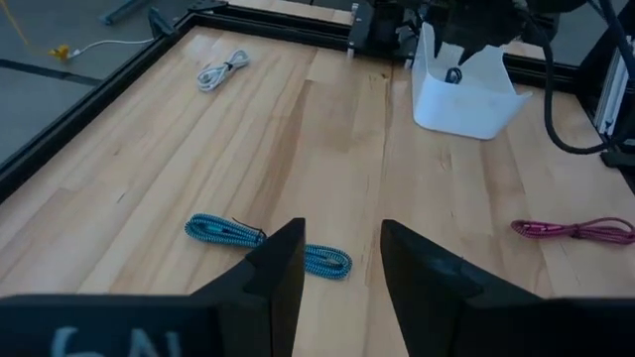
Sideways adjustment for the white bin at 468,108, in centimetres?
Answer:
Something like 19.0 centimetres to the right.
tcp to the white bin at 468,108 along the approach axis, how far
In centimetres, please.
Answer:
The white bin at 468,108: 34.5 centimetres.
